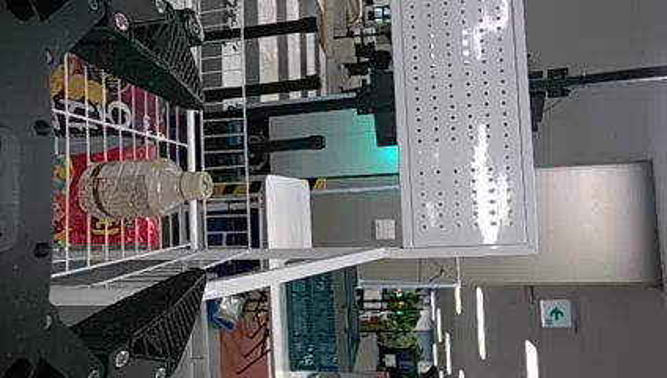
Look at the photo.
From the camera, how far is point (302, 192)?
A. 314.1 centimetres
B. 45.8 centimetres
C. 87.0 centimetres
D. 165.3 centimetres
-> D
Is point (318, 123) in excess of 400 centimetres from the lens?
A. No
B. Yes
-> A
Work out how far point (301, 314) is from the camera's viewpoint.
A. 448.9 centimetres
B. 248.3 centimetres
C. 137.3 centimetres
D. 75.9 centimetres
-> C
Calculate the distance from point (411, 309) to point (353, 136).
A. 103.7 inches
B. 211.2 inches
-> A
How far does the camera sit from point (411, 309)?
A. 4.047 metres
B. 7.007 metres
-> A
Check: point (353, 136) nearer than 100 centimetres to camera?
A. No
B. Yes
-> A
